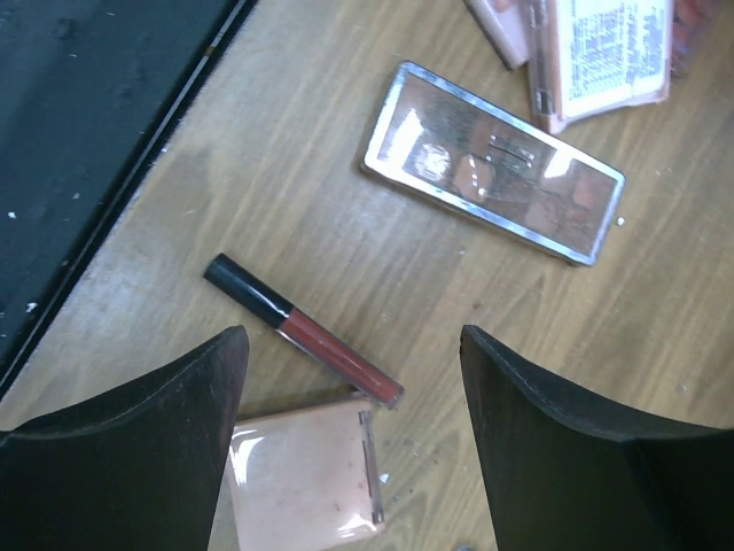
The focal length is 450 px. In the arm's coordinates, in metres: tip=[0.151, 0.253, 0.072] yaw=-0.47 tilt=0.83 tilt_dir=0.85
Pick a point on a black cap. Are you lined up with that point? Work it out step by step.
Black cap: at (231, 278)
Going straight down, the gripper lands at: (322, 312)
Gap right in the picture ≈ -0.039 m
Gap up in the picture ≈ 0.018 m
Picture right, in the arm's axes = (cos(yaw), sin(yaw)) = (cos(-0.47), sin(-0.47)) = (0.892, -0.453)
Picture up, in the arm's axes = (-sin(yaw), cos(yaw)) = (0.453, 0.892)
Move = gap right · picture right + gap up · picture up = -0.039 · (0.892, -0.453) + 0.018 · (0.453, 0.892) = (-0.027, 0.034) m
Target = tip + move = (0.151, 0.253) + (-0.027, 0.034) = (0.124, 0.287) m
Length of the move = √((-0.027)² + 0.034²) = 0.043 m
Lined up (within 0.02 m)? 0.043 ≥ 0.02, so no
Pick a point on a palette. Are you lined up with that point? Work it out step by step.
Palette: at (444, 144)
Going straight down, the gripper lands at: (322, 312)
Gap right in the picture ≈ 0.055 m
Gap up in the picture ≈ 0.076 m
Picture right, in the arm's axes = (cos(yaw), sin(yaw)) = (cos(-0.47), sin(-0.47)) = (0.892, -0.453)
Picture up, in the arm's axes = (-sin(yaw), cos(yaw)) = (0.453, 0.892)
Move = gap right · picture right + gap up · picture up = 0.055 · (0.892, -0.453) + 0.076 · (0.453, 0.892) = (0.083, 0.043) m
Target = tip + move = (0.151, 0.253) + (0.083, 0.043) = (0.234, 0.296) m
Length of the move = √(0.083² + 0.043²) = 0.093 m
Lined up (within 0.02 m)? 0.093 ≥ 0.02, so no
